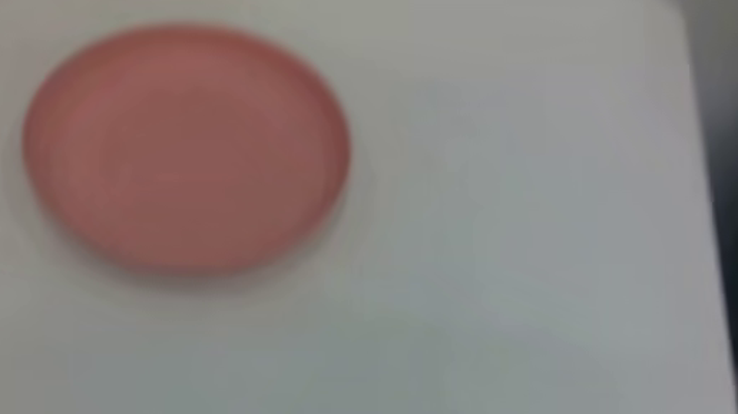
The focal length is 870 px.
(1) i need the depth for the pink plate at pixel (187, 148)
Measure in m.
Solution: Roughly 0.566 meters.
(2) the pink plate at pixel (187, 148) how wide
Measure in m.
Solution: Something like 0.204 meters.
